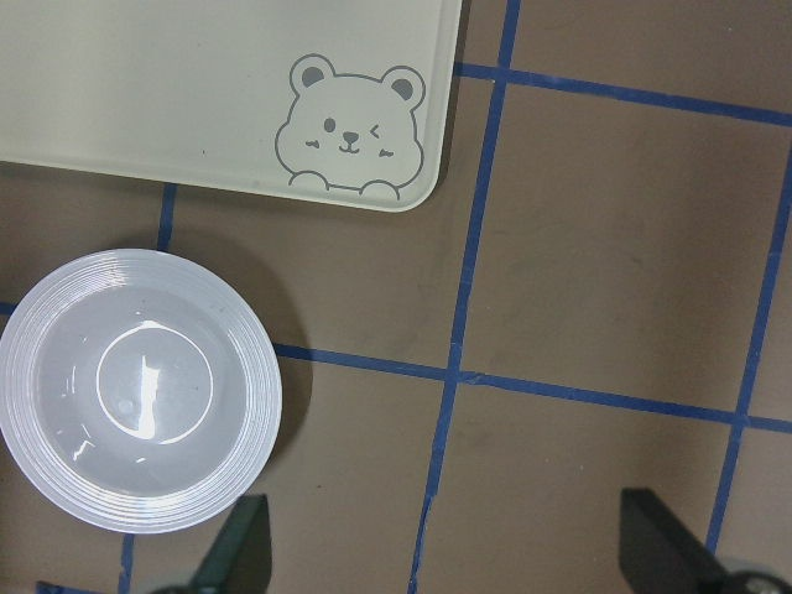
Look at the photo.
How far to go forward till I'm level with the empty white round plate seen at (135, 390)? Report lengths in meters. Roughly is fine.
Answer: approx. 0.29 m
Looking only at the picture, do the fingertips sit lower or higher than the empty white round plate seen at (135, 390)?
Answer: lower
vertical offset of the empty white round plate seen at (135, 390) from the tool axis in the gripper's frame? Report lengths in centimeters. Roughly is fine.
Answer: 5 cm down
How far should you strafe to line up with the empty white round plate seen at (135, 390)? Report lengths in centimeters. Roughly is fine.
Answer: 23 cm left
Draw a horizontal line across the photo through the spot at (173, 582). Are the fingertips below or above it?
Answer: above
